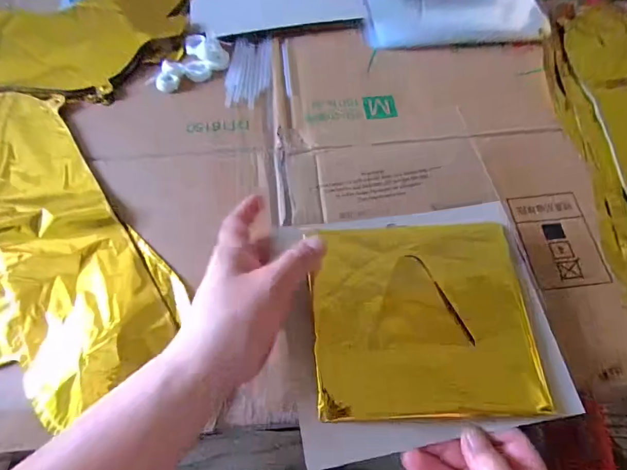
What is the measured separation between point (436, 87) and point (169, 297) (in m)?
0.342

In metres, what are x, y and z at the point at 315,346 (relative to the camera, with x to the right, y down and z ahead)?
(0.001, 0.074, 0.258)

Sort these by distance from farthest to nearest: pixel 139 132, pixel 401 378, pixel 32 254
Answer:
pixel 139 132
pixel 32 254
pixel 401 378

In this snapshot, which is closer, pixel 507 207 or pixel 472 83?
pixel 507 207

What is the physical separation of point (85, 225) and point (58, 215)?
0.027 m

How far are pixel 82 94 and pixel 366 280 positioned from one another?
36.8 centimetres

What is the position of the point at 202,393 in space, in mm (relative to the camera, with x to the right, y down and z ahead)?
(-62, 89, 220)

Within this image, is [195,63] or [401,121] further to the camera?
[195,63]

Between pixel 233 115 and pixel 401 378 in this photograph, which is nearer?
pixel 401 378

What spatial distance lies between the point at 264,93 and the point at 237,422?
0.326 meters

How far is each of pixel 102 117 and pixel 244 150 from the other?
159mm

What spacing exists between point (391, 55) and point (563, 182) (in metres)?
0.229

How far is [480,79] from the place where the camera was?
16.52 inches

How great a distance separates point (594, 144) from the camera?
391 millimetres

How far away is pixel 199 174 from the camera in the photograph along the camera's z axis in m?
0.375

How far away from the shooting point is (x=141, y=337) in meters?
0.303

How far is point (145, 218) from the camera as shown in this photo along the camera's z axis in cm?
35.2

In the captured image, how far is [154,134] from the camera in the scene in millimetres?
401

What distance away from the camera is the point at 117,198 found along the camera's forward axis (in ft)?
1.177

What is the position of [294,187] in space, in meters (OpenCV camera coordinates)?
(-0.018, -0.045, 0.374)

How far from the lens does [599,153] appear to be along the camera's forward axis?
385 millimetres

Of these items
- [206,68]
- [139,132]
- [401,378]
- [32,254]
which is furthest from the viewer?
[206,68]

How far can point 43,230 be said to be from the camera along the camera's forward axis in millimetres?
344
